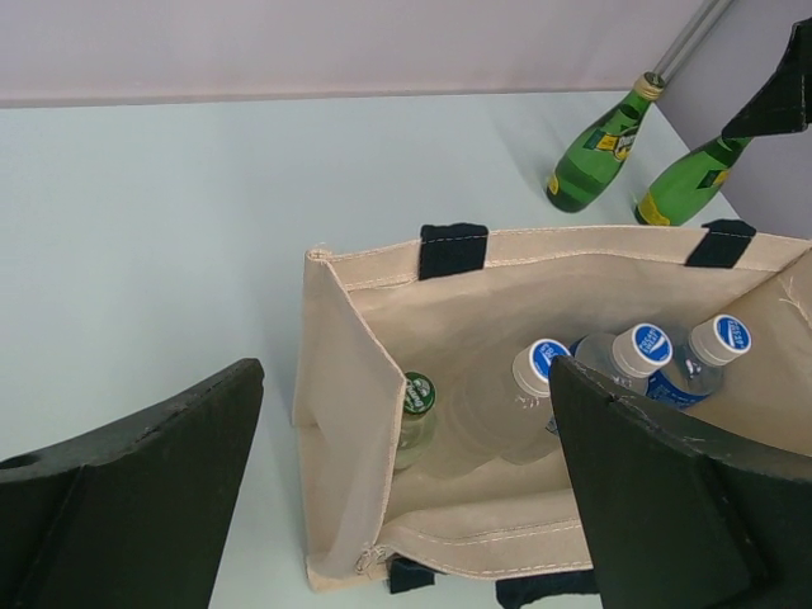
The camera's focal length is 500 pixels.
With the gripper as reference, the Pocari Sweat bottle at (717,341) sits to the right.
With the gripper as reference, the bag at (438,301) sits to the right.
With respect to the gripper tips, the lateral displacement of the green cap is 0.9 cm right.
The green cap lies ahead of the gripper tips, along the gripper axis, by 6.8 cm.
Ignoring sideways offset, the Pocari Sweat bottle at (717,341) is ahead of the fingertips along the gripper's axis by 11.0 cm.
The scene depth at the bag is 28.7 cm.
